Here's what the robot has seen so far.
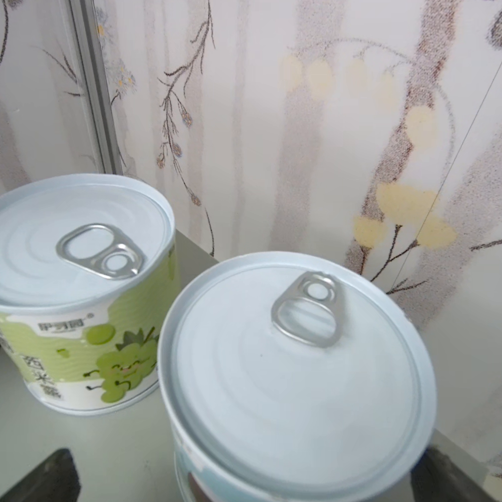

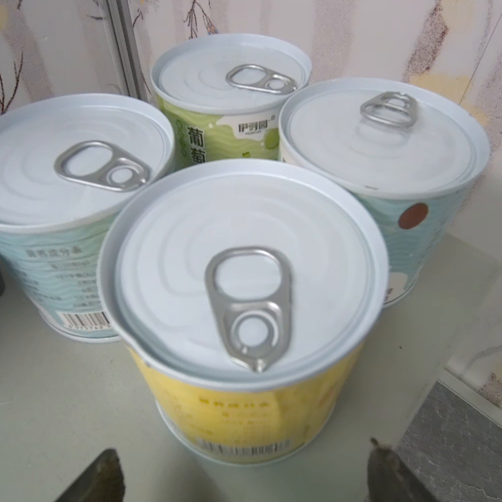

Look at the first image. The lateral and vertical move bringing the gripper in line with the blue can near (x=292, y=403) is 1 centimeter right and 2 centimeters up.
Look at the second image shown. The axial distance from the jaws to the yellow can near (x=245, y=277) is 2 centimeters.
